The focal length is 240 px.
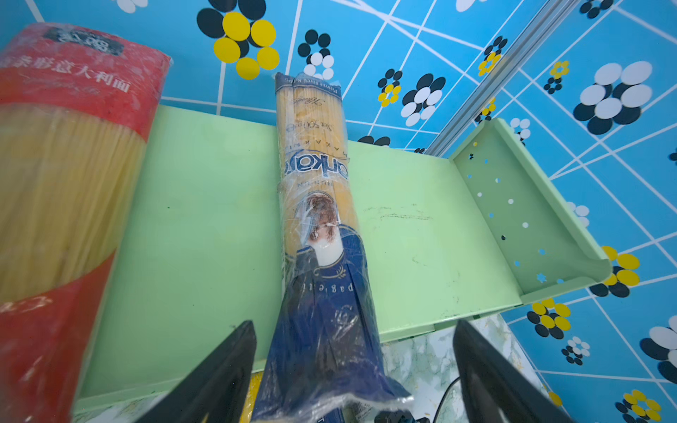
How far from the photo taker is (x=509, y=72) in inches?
22.36

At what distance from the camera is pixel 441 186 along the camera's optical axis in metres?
0.31

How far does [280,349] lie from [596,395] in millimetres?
761

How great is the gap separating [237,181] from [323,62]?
29.2 centimetres

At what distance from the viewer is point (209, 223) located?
168 mm

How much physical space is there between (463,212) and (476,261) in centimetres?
6.3

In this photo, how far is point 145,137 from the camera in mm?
167

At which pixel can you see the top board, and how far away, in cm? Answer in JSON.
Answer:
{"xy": [212, 227], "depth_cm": 16.8}

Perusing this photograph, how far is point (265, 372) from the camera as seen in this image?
12.6 cm

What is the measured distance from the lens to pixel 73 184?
4.87 inches

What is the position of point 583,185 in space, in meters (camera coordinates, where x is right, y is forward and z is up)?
(0.493, 0.501, 0.024)

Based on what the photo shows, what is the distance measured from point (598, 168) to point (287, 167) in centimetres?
62.4

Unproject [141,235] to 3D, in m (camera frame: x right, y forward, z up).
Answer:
(-0.131, 0.149, -0.022)

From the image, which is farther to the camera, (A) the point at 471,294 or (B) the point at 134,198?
(A) the point at 471,294

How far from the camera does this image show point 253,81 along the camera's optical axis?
14.81 inches

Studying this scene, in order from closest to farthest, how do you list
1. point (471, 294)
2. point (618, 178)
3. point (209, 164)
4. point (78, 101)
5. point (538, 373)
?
1. point (78, 101)
2. point (209, 164)
3. point (471, 294)
4. point (618, 178)
5. point (538, 373)

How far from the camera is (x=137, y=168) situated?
0.513ft

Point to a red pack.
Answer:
(66, 146)

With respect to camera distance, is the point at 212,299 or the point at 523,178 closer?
the point at 212,299
